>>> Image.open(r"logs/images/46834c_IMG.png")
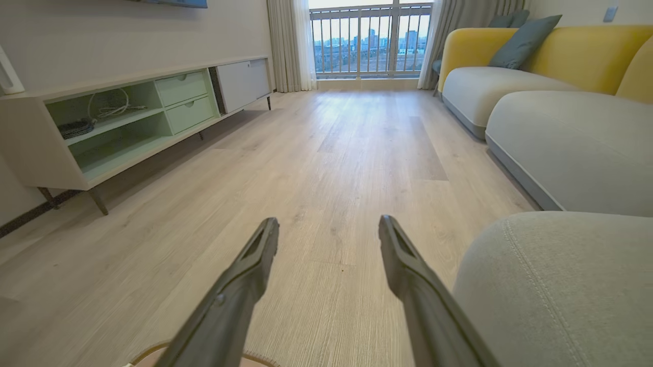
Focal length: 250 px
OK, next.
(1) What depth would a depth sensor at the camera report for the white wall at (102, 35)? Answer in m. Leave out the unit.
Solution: 1.27
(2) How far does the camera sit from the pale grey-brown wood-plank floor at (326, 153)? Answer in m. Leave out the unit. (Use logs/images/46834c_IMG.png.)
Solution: 1.62
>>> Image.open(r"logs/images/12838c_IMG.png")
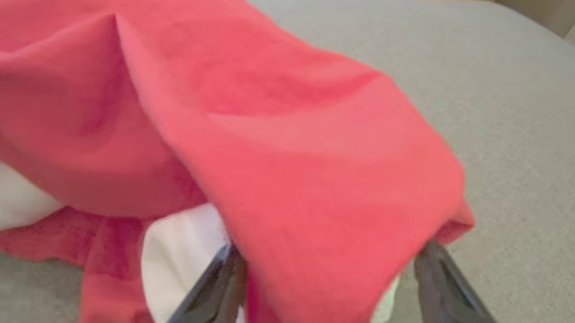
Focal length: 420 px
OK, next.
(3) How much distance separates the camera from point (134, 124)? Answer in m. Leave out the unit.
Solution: 0.14
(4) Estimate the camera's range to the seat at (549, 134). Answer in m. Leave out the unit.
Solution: 0.40
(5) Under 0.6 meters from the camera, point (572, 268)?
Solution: yes
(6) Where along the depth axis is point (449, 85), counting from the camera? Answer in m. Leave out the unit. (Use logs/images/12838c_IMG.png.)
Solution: 0.42
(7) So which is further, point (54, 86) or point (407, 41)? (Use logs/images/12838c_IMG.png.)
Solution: point (407, 41)
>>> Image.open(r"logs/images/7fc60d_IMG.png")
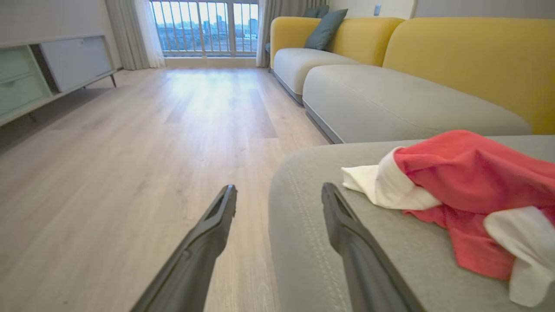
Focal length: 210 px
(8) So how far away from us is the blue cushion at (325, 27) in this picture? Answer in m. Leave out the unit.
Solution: 2.37
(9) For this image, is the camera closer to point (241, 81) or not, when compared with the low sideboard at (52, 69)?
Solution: no
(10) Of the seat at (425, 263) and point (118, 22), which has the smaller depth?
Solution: seat at (425, 263)
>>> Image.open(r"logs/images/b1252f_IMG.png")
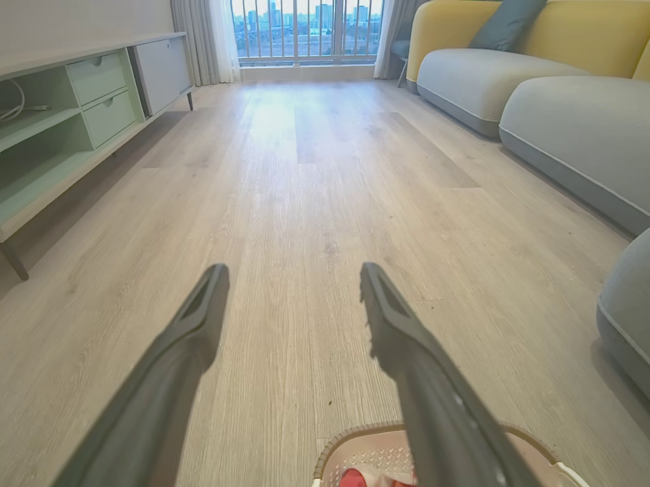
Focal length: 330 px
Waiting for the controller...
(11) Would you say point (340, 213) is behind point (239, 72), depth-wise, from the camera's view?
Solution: no
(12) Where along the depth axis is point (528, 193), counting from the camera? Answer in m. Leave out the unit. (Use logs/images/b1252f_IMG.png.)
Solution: 1.32
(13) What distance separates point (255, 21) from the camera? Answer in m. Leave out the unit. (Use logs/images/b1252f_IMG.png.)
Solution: 3.28
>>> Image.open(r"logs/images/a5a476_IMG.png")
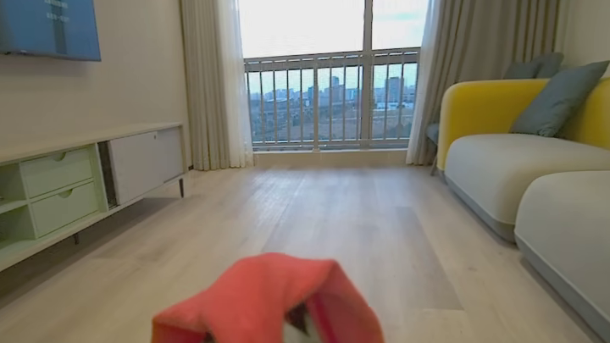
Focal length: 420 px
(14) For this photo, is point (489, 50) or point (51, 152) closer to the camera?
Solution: point (51, 152)
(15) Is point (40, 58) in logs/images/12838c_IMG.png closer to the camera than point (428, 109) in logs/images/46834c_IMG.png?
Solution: yes
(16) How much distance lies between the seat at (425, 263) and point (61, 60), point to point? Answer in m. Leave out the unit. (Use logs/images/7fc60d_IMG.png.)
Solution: 2.26
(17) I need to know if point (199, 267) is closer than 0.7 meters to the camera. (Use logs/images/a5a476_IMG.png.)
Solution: no
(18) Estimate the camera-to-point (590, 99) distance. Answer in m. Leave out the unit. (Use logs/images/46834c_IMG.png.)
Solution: 1.05
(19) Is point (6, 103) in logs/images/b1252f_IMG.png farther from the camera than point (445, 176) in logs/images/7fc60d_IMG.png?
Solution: yes
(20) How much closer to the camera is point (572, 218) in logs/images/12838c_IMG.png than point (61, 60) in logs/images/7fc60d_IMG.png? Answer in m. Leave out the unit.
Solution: 1.17
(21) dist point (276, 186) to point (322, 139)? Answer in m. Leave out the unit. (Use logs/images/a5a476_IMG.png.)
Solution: 1.18
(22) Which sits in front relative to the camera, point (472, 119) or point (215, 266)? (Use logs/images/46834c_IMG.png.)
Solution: point (215, 266)
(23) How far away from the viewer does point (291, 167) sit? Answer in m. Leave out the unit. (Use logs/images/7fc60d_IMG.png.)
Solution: 0.44
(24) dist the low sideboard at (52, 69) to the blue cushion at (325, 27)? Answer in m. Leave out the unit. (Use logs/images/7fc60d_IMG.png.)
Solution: 2.43
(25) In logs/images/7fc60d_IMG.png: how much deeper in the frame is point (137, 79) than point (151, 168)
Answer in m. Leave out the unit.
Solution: 1.58
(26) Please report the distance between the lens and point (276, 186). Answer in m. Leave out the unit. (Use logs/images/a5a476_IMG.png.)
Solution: 3.13
